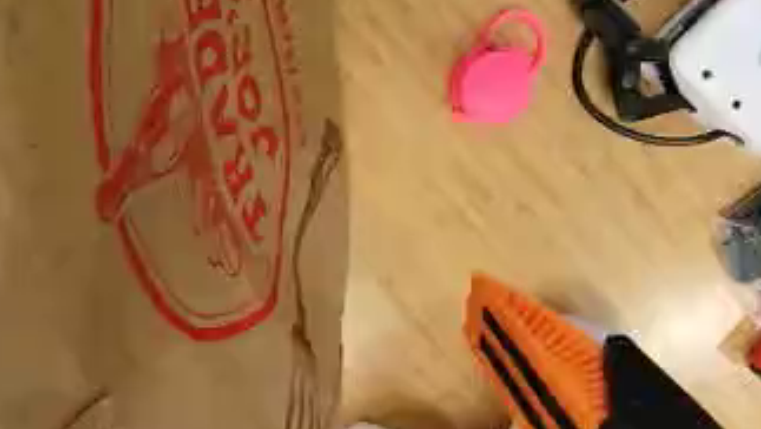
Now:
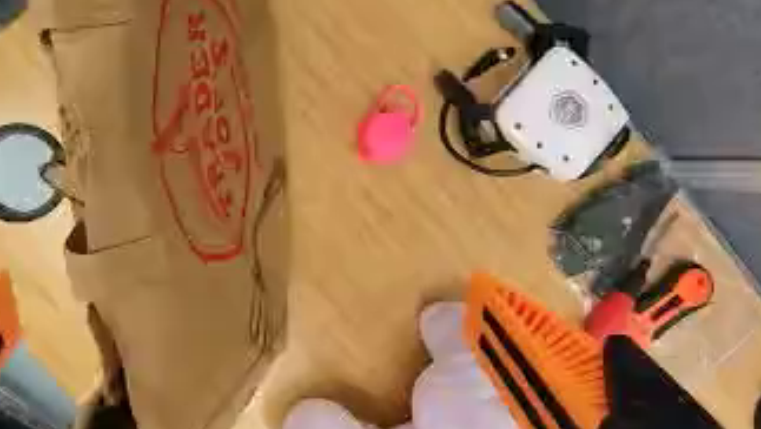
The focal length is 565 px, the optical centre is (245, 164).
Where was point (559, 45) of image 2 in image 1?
out of view
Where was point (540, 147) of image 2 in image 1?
[738, 107]
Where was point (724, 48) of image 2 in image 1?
out of view
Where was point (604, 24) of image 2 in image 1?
out of view
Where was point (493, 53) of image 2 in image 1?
out of view
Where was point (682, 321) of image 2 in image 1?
out of view
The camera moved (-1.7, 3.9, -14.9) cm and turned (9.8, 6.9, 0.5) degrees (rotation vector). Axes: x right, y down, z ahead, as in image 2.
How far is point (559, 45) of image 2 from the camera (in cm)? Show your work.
In image 1: out of view, so can't triangulate
Estimated depth ~ 53.0 cm
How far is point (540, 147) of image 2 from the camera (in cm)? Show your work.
In image 1: (738, 107)
Lens distortion: too large to triangulate
Estimated depth ~ 51.8 cm
